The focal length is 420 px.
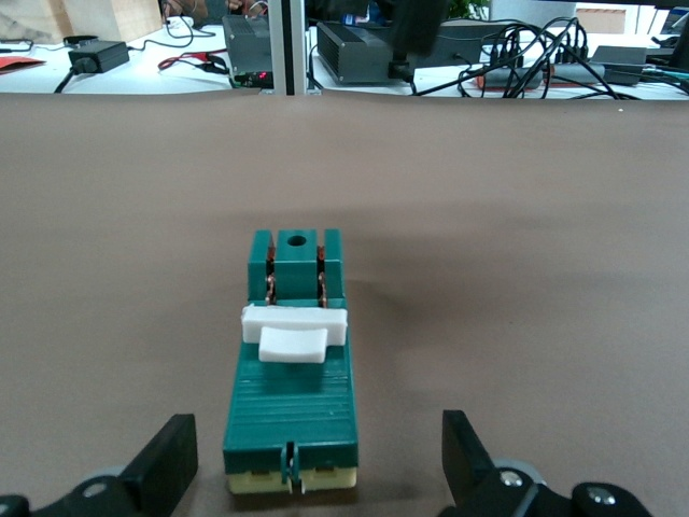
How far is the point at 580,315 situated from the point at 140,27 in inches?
39.77

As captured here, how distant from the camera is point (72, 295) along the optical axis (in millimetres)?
222

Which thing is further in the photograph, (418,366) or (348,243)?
(348,243)

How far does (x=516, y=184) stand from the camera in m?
0.34

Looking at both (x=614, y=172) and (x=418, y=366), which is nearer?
(x=418, y=366)

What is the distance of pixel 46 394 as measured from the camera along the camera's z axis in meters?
0.17

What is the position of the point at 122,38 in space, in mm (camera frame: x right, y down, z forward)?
(-451, -450, 827)

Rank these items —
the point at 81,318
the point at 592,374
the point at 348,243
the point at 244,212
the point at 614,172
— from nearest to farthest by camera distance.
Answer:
the point at 592,374, the point at 81,318, the point at 348,243, the point at 244,212, the point at 614,172

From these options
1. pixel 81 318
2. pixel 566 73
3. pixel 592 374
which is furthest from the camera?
pixel 566 73

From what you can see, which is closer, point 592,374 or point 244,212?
point 592,374

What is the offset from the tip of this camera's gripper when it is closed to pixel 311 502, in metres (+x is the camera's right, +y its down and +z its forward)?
(-0.002, 0.019, -0.024)

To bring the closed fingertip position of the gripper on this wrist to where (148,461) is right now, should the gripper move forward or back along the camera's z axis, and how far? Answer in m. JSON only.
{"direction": "back", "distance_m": 0.047}

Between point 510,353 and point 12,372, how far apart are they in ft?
0.74

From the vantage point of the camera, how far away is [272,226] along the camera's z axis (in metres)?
0.28

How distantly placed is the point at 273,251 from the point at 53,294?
0.433ft

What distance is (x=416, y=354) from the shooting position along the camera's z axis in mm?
195

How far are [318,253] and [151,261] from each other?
122 mm

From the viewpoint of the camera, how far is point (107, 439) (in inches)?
6.20

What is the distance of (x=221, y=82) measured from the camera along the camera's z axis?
59.0cm

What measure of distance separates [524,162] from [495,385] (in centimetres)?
26.9

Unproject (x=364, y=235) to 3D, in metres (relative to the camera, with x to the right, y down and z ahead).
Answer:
(0.011, -0.018, 0.278)

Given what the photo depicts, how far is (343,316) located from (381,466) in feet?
0.19

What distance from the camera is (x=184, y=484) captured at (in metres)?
0.14

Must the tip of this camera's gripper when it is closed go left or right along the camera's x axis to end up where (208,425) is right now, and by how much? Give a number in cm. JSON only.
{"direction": "left", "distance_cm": 4.5}

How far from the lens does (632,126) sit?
47.6cm

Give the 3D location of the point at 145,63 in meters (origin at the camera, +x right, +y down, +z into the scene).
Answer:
(-0.336, -0.333, 0.687)

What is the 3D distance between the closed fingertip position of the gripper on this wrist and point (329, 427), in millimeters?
37
